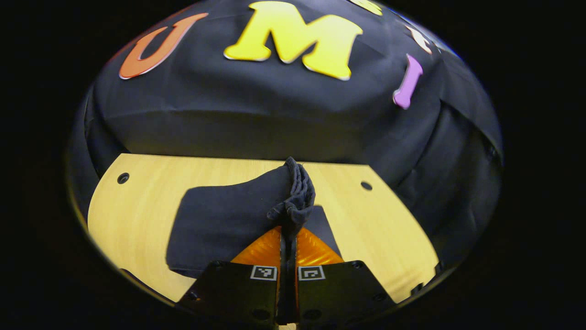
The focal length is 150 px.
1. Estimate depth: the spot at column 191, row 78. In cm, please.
19.1cm
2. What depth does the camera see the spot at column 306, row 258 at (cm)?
8.4cm
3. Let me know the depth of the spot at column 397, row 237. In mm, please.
290mm
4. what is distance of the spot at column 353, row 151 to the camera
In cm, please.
47.3cm
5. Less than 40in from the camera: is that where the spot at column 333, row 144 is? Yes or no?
Yes
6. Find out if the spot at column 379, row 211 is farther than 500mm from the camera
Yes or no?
No
